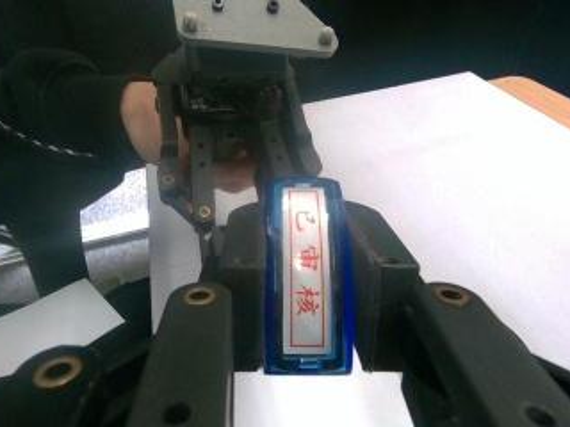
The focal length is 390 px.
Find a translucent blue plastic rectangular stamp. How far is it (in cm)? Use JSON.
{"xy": [307, 283], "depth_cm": 8.6}
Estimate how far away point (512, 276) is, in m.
0.309
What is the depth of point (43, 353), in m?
0.060
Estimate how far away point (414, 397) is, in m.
0.072
